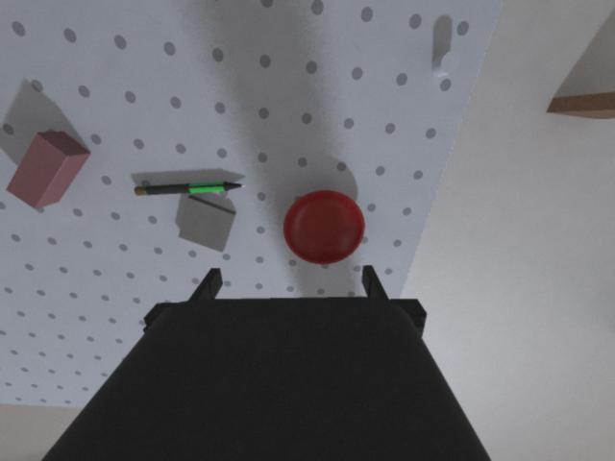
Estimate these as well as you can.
sensor-to-block at pixel (x=47, y=169) distance: 8.6 inches.
the cap at pixel (x=446, y=63) depth value: 7.6 inches.
the bowl at pixel (x=324, y=227) distance from lens: 10.6 inches.
viewer distance to the tile at pixel (x=207, y=223): 10.2 inches.
more distant of the pen at pixel (x=185, y=188) / pixel (x=63, y=371): Pixel (x=63, y=371).
distance camera to pixel (x=356, y=282): 12.1 inches.
